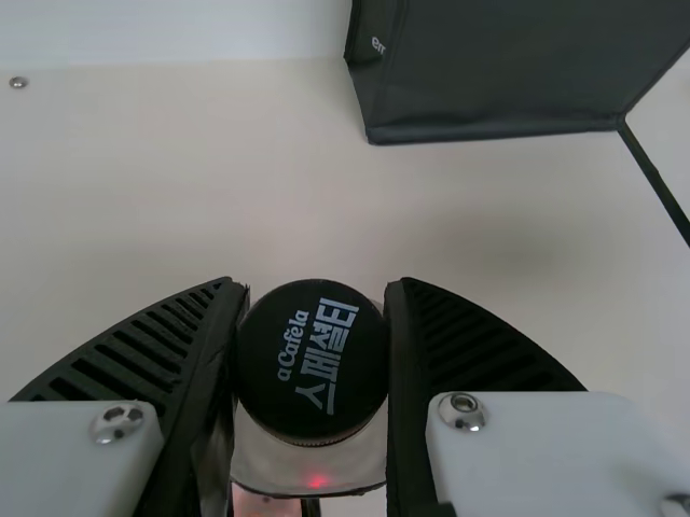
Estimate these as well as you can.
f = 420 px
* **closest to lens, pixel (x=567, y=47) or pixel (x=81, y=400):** pixel (x=81, y=400)
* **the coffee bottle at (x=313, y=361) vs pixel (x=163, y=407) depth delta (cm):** 2.4
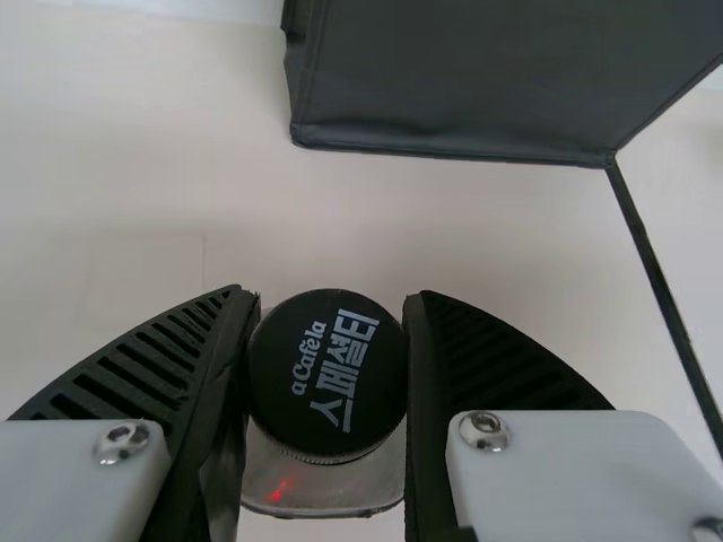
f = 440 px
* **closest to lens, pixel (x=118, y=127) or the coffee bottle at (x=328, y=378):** coffee bottle at (x=328, y=378)
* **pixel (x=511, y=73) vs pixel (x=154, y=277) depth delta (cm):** 4.8
